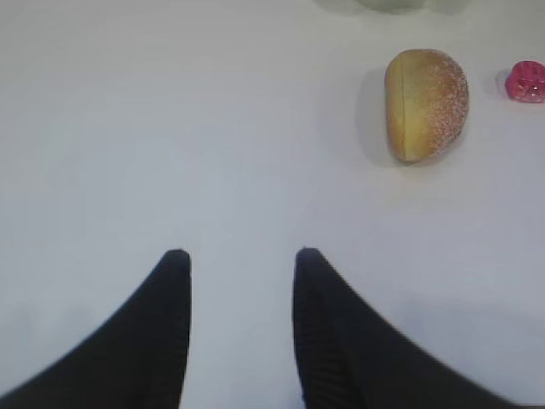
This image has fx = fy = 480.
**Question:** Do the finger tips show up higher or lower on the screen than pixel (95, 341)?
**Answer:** higher

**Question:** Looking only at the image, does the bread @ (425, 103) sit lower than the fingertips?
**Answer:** no

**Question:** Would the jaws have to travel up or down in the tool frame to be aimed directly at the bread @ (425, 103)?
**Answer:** down

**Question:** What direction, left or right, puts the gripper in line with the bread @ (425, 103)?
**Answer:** right

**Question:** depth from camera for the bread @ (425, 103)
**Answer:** 37.1 centimetres

